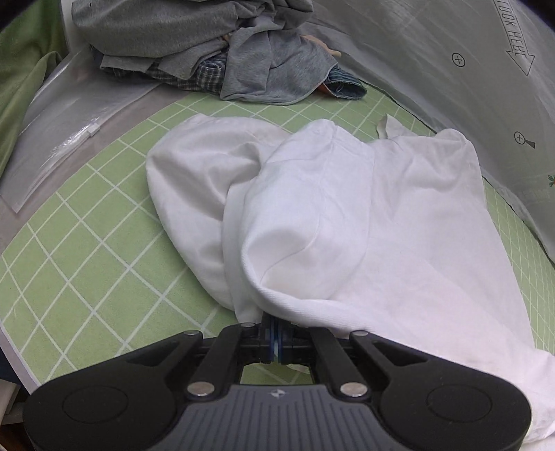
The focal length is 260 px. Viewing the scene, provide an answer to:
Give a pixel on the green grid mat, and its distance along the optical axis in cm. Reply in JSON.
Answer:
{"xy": [97, 250], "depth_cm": 18.7}

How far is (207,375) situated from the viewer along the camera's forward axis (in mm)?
65

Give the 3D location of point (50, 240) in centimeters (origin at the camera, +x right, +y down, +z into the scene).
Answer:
(-20.8, -1.1, 17.9)

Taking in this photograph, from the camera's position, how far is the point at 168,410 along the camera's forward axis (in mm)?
49

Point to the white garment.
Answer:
(364, 222)

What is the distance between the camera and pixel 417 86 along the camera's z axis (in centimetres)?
38.7

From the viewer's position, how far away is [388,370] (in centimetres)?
6.5

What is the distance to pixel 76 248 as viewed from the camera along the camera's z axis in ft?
0.598

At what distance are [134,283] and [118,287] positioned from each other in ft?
0.048

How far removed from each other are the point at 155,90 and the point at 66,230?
0.241m

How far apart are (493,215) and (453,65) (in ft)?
0.955

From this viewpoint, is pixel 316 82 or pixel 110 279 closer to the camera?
pixel 110 279

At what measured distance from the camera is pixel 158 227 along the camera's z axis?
0.207m

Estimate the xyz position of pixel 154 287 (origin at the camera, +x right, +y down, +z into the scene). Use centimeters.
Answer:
(-9.1, 2.8, 18.5)

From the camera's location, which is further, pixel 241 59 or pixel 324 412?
pixel 241 59

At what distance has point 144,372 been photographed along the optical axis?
63mm

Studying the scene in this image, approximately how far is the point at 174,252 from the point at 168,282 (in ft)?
0.085

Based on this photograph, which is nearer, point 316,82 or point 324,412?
point 324,412

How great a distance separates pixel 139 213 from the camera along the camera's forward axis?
209 millimetres
